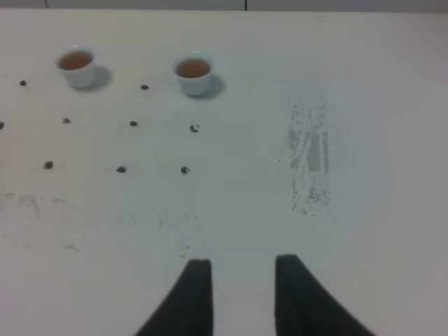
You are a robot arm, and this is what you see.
<question>How far from the camera would you say the cup at pixel (75, 62) is? Roughly is fine. Tell me briefly.</question>
<answer>0.57 m, roughly.</answer>
<question>Looking at the picture, what's the actual width of the cup at pixel (75, 62)? Roughly is fine. Tell me briefly.</question>
<answer>Looks like 0.05 m.</answer>
